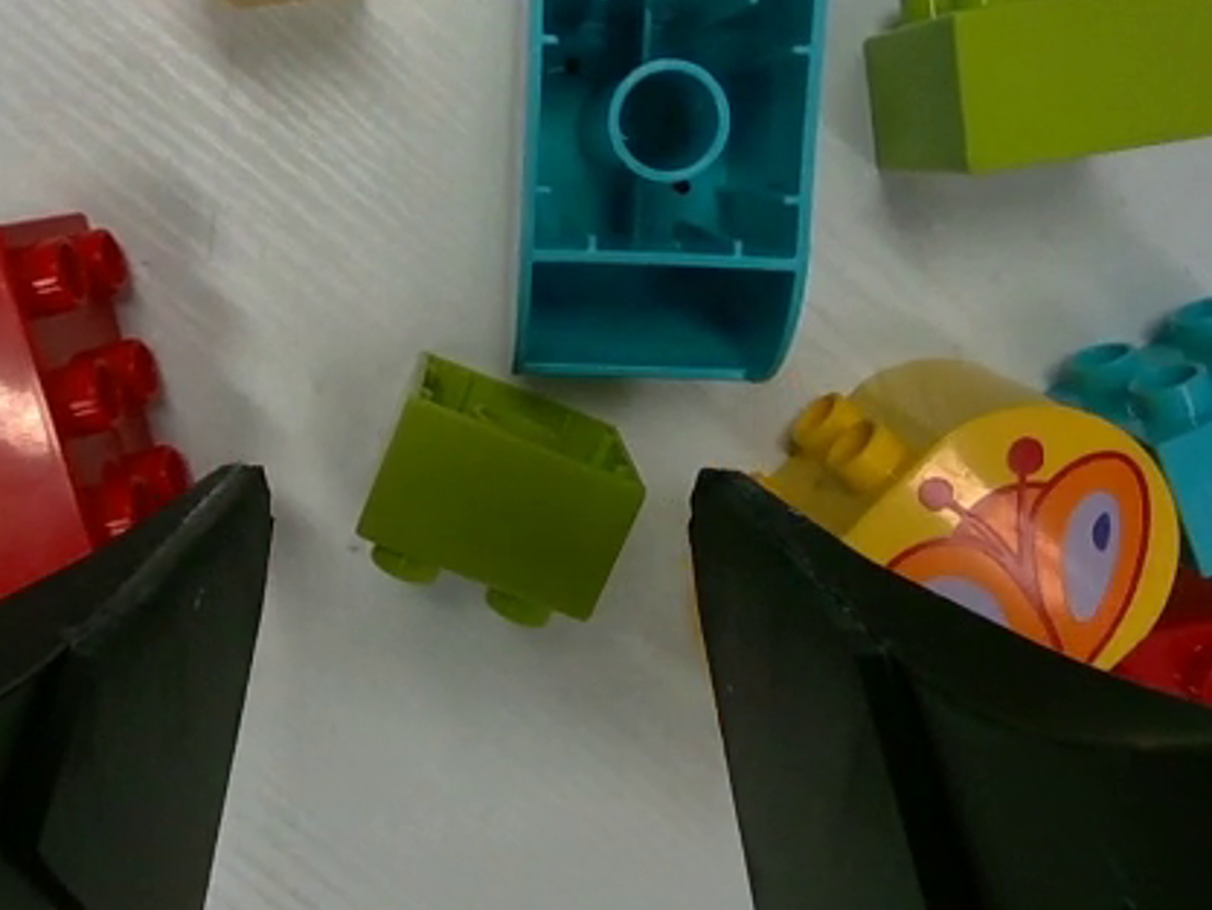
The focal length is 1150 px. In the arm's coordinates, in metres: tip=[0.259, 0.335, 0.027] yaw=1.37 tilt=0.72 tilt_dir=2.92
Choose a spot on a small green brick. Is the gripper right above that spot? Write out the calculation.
Small green brick: at (507, 489)
Spot straight below the gripper: (475, 492)
Error right in the image ≈ 0.005 m
Error up in the image ≈ 0.003 m
Image right, in the arm's axes = (cos(yaw), sin(yaw)) = (cos(1.37), sin(1.37)) = (0.199, 0.980)
Image up, in the arm's axes = (-sin(yaw), cos(yaw)) = (-0.980, 0.199)
Move = error right × image right + error up × image up = 0.005 × (0.199, 0.980) + 0.003 × (-0.980, 0.199) = (-0.002, 0.005) m
Target = tip + move = (0.259, 0.335) + (-0.002, 0.005) = (0.257, 0.340) m
Length of the move = √((-0.002)² + 0.005²) = 0.005 m
Lined up (within 0.02 m)? 0.005 < 0.02, so yes
